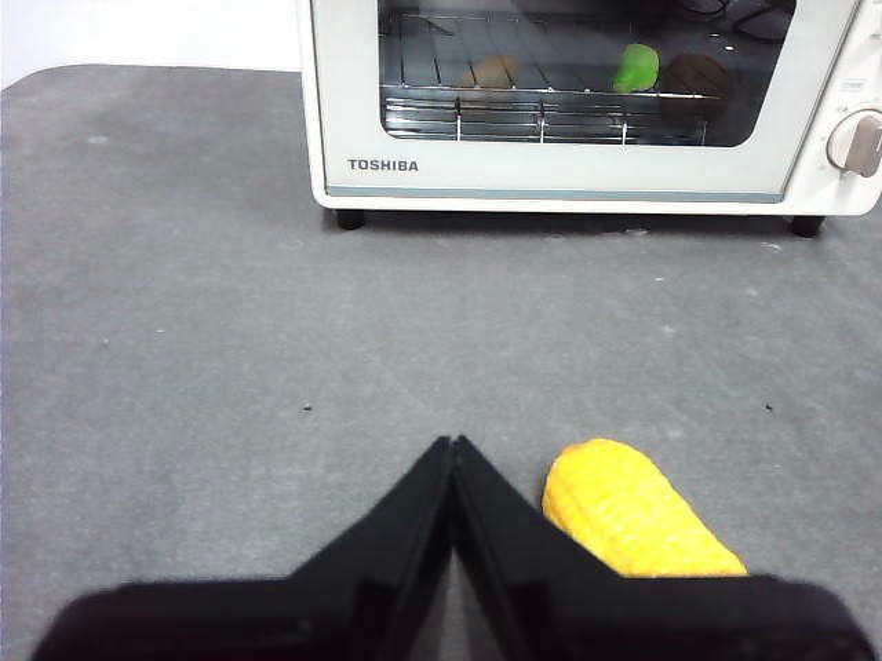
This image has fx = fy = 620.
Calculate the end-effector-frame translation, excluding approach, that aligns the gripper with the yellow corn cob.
Right by 5.1cm, down by 5.4cm
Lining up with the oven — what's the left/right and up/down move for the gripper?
Right by 12.5cm, up by 7.1cm
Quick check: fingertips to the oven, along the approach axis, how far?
~29.0cm
